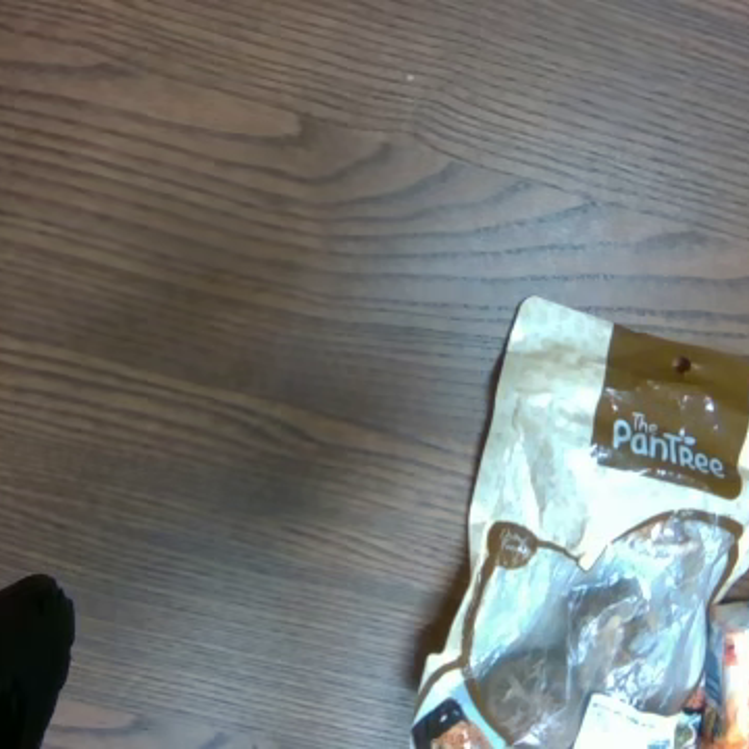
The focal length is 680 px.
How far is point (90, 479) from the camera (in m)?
0.299
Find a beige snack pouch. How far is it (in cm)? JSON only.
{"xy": [656, 444], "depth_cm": 28.8}
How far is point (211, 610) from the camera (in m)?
0.311
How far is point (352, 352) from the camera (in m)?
0.299
